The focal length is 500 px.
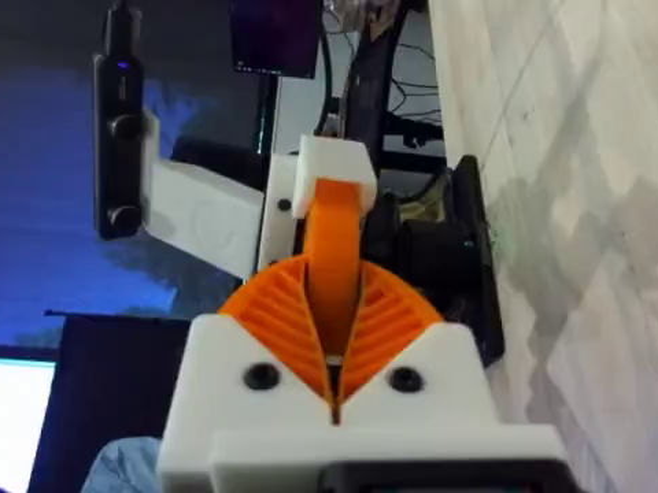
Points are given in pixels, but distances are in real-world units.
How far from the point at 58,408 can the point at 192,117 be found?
1401mm

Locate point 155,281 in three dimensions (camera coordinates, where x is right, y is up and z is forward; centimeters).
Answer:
(-79.5, -16.0, 229.0)

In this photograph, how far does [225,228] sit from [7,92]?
2.790 metres

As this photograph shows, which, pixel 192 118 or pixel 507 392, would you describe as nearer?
pixel 507 392

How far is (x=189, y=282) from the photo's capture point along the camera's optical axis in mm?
2302

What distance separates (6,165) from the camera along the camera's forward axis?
2.380 metres

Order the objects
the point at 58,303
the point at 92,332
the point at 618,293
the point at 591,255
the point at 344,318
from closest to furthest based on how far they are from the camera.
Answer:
the point at 344,318 → the point at 618,293 → the point at 591,255 → the point at 92,332 → the point at 58,303

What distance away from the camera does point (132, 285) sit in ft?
7.453

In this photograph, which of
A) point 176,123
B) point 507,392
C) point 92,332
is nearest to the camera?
point 507,392

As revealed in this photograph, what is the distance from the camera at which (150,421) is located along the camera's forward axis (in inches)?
65.63

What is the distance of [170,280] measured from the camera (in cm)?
229.9

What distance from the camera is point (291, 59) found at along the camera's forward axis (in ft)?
6.446

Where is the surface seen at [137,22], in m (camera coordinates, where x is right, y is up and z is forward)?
(-0.114, 0.134, 0.296)

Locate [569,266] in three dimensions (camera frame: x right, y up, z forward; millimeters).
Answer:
(153, -13, 323)

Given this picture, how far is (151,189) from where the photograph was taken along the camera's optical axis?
1.093 feet

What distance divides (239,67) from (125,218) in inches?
71.23

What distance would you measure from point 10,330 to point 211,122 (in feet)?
4.217

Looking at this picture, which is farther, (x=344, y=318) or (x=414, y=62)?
(x=414, y=62)

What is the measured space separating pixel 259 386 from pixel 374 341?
0.149 feet

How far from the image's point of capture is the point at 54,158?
7.956 ft

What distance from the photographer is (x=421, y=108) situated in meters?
2.286

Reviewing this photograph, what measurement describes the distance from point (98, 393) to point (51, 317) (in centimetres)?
65.7

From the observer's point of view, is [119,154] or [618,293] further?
[119,154]
